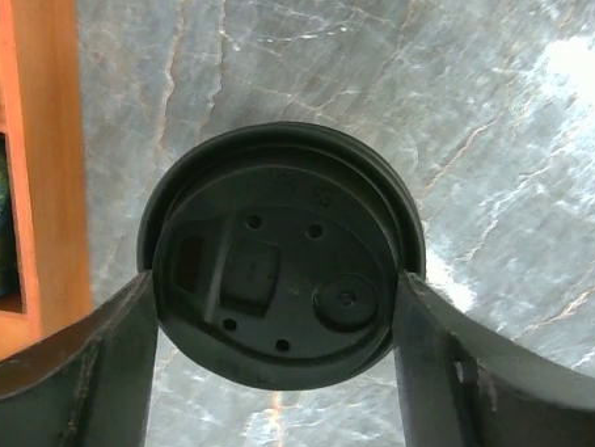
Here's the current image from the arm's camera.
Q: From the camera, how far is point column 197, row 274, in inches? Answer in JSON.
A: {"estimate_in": 5.9}
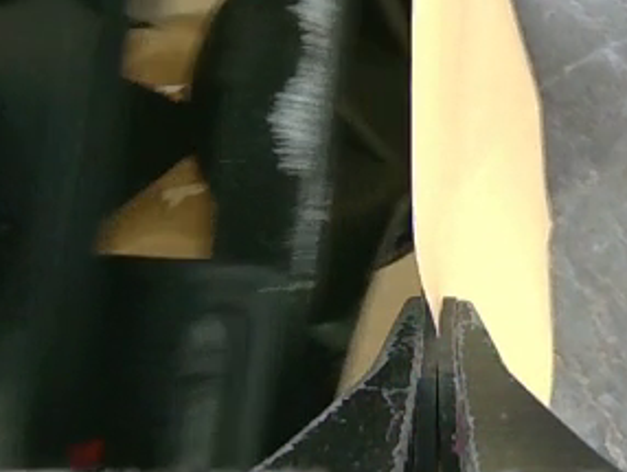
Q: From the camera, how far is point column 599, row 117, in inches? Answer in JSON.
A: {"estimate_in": 14.6}
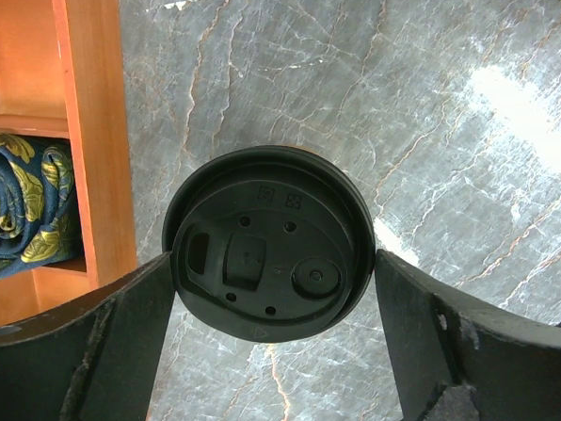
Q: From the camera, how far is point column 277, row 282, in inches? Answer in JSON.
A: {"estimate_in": 5.5}
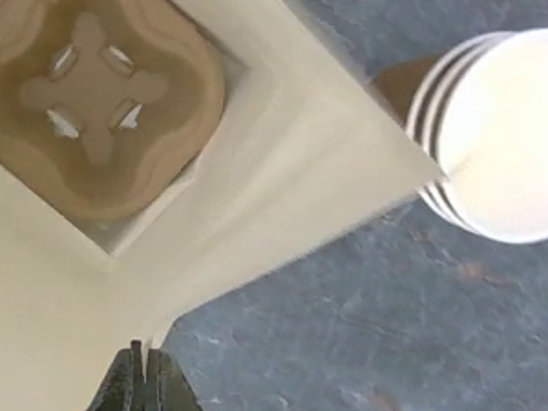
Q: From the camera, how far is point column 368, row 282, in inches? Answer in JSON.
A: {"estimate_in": 17.5}
